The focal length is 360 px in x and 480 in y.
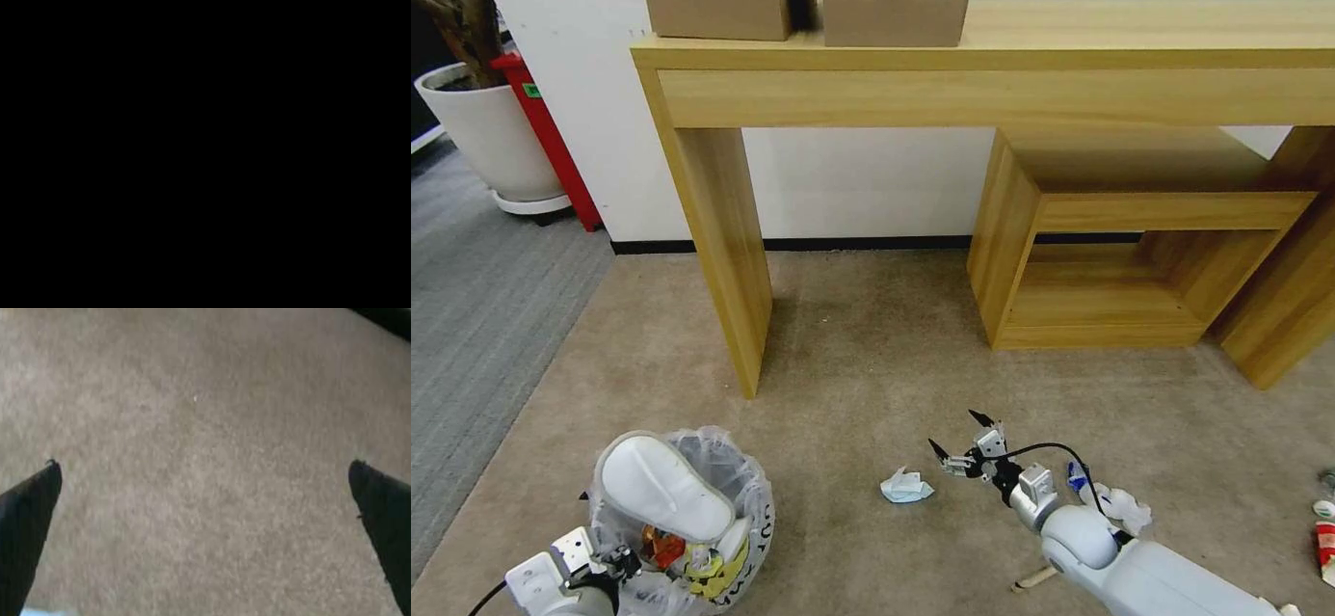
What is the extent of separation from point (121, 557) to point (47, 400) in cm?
19.2

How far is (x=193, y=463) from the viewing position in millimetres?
419

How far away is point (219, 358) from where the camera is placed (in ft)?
1.91

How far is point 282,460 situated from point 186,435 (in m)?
0.13

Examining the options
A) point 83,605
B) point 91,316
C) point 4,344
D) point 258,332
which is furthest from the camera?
point 258,332

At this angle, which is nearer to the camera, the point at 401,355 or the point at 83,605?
the point at 83,605

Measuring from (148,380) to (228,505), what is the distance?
0.19 meters

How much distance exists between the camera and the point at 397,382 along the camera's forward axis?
2.299 ft

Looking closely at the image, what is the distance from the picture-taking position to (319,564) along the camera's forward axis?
37.6cm

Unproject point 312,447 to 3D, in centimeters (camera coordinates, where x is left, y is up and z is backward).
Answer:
(-14.8, 1.5, -50.2)

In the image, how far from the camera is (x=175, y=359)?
54.5 centimetres

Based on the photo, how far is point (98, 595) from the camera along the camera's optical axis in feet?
0.95

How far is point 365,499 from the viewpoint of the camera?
115 millimetres

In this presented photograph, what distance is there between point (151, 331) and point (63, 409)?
21.6 centimetres

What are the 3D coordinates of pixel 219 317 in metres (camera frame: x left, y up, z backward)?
(-0.025, 0.203, -0.673)

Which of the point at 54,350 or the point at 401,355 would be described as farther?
the point at 401,355

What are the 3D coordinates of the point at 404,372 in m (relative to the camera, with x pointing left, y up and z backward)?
(-0.397, 0.135, -0.742)

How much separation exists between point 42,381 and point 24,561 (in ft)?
1.27

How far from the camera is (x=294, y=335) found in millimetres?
713

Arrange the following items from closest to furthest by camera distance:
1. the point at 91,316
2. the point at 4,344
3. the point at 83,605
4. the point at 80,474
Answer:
1. the point at 83,605
2. the point at 80,474
3. the point at 4,344
4. the point at 91,316

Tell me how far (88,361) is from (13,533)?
1.414 ft

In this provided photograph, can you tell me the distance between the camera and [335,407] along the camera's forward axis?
1.913 ft

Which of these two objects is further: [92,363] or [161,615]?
[92,363]
